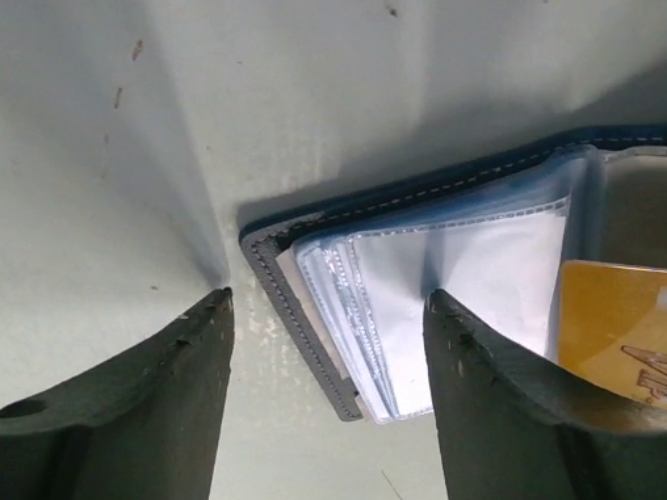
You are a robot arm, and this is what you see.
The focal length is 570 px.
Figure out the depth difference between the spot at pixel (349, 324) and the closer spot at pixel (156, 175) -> By about 42 millimeters.
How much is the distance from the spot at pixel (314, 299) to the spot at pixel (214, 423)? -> Best guess: 45 millimeters.
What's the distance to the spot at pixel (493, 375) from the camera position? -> About 88 millimeters from the camera.
